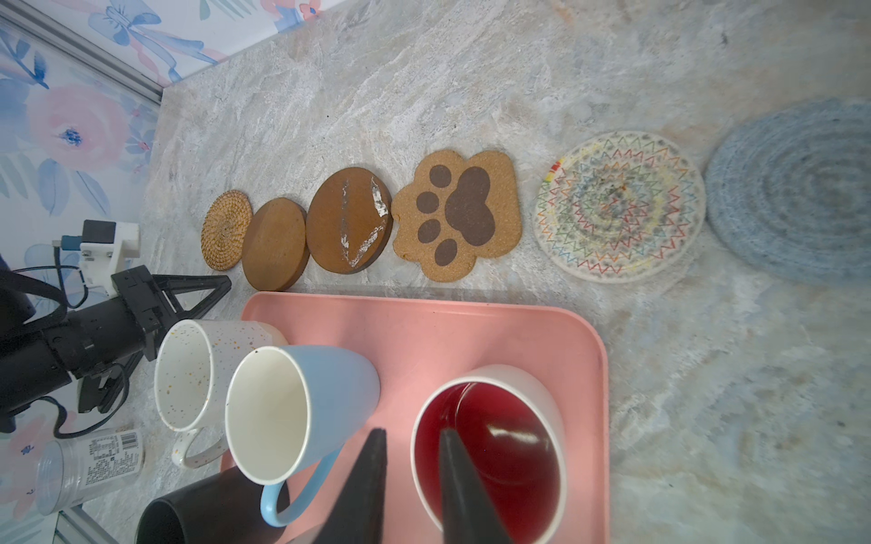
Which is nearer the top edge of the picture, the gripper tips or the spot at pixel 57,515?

The gripper tips.

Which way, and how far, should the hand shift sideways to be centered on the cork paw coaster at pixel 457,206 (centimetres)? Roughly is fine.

4 cm to the right.

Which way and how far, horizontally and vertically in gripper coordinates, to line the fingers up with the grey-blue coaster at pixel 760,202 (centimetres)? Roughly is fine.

21 cm to the right, 4 cm up.

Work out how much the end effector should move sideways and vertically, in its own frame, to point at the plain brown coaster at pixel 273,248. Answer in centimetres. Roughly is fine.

18 cm to the left, 6 cm down.

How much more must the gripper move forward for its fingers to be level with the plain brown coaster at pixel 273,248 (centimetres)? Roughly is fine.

29 cm.

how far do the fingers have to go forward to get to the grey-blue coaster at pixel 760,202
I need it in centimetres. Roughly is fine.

13 cm.

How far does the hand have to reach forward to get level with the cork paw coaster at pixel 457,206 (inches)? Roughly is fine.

9 in.

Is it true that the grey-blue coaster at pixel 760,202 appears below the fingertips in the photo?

No.

